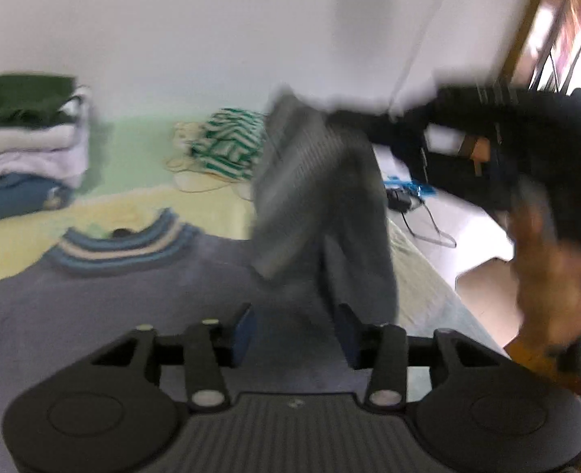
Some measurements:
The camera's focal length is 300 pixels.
<question>What's the depth to pixel (468, 255) (cm)? Digits only.</question>
<answer>75.5</answer>
<question>Tell me the distance from the camera to pixel (69, 188). Report lengths in cm. Digits only.</question>
<answer>30.2</answer>
<question>Camera distance of pixel (63, 312) (cm)? Digits only.</question>
<answer>20.6</answer>
<question>Need to know the nearer one: pixel (271, 26) or pixel (97, 344).</question>
<answer>pixel (97, 344)</answer>
<question>Which one is deeper in the image, pixel (380, 97) or pixel (202, 267)?</question>
<answer>pixel (380, 97)</answer>
<question>Between pixel (468, 255) and pixel (380, 97), how far is it (cm)? Digits only.</question>
<answer>51.7</answer>
<question>What's the straight distance from pixel (69, 188) over to pixel (271, 26) (cm)? Digits only.</question>
<answer>47.4</answer>
